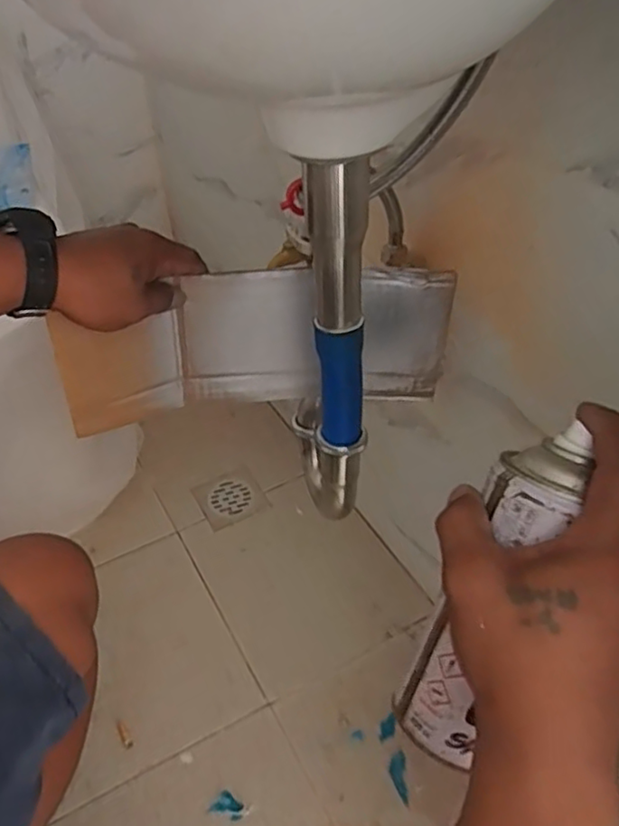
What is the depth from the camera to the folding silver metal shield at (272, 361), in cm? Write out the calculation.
Edge pixels: (57, 364), (450, 321)
True size across the view ~ 33.0 cm
Size in the image = sqrt((450 - 57)**2 + (364 - 321)**2) = 395 px
Focal length ~ 620 px
Depth = focal length * true size / size in the image = 620 * 33.0 / 395 = 51.8 cm
